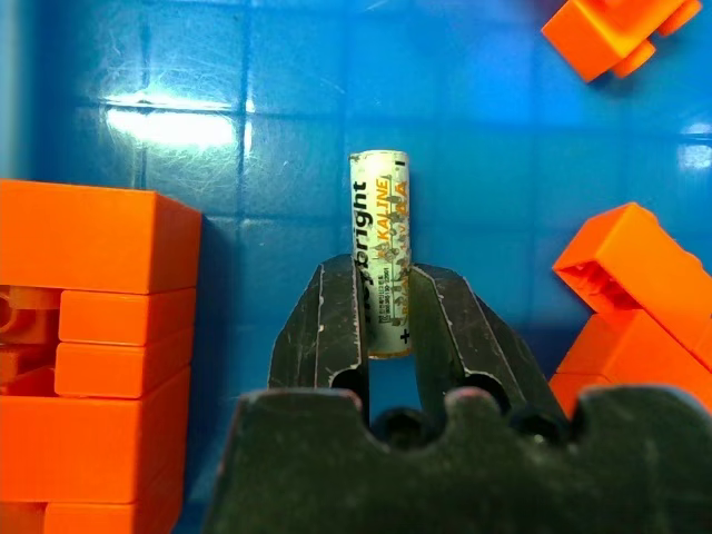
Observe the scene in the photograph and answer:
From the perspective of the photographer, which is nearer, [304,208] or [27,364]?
[27,364]

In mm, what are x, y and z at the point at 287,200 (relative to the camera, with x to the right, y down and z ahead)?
(-17, -18, 119)

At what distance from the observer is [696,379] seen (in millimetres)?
106

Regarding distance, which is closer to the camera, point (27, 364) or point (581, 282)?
point (27, 364)

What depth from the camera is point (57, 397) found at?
8.3cm

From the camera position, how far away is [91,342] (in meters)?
0.08

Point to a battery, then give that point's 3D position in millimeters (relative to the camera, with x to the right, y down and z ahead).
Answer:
(381, 246), at (8, -5, 112)

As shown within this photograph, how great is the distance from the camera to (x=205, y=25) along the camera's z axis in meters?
0.12

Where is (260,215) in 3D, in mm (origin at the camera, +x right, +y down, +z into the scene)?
(-24, -14, 118)

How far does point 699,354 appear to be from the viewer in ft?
0.35

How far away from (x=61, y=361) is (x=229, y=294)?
1.67 inches

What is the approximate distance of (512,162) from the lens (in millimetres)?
126

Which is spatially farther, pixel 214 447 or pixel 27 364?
pixel 214 447

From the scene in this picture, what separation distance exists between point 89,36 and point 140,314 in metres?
0.08

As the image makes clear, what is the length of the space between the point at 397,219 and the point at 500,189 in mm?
36

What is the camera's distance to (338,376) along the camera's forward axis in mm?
64

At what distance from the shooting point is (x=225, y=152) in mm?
118

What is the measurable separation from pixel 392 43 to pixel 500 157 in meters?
0.04
